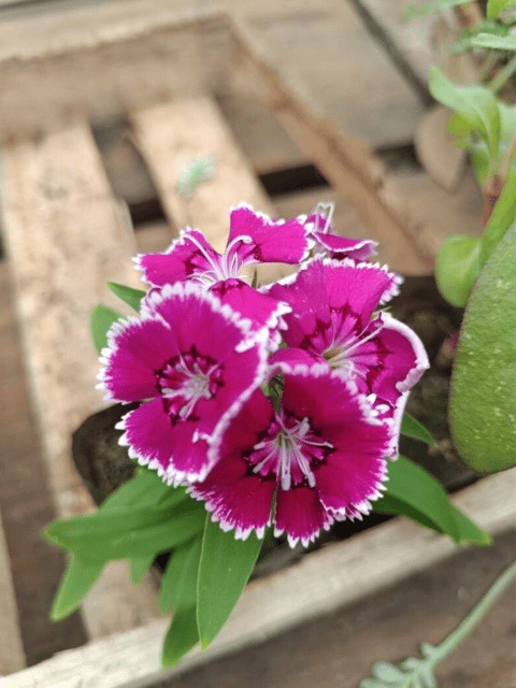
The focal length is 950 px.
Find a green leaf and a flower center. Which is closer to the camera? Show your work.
Green leaf: at (221, 576), depth ≈ 22.8 cm
Flower center: at (291, 453), depth ≈ 20.5 cm
Compare the depths: 20.5 < 22.8
Closer to the camera: flower center
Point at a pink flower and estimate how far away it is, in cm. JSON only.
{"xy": [181, 377], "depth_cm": 19.8}
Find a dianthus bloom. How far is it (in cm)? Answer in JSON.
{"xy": [256, 393], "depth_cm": 19.2}
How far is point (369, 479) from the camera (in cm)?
20.1
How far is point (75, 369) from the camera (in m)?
0.354
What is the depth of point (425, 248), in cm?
36.7
